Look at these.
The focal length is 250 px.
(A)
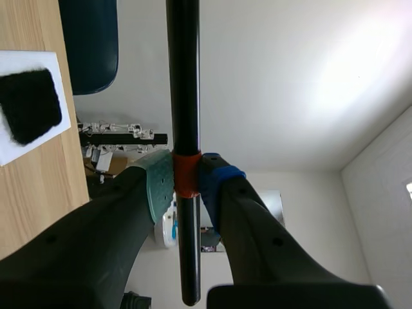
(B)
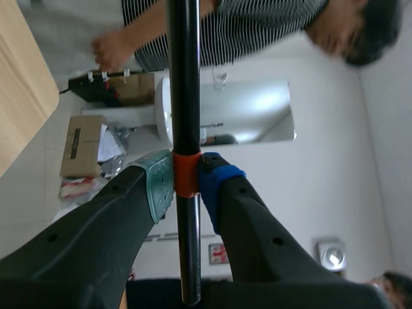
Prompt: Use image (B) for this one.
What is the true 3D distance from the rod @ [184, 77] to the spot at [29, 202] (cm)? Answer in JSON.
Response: {"answer_cm": 176.9}

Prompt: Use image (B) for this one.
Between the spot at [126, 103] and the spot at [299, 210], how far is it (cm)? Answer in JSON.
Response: {"answer_cm": 190.4}

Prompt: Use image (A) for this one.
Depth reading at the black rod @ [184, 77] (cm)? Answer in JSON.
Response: {"answer_cm": 10.5}

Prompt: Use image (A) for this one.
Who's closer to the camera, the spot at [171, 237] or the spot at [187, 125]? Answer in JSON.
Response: {"answer": "spot at [187, 125]"}

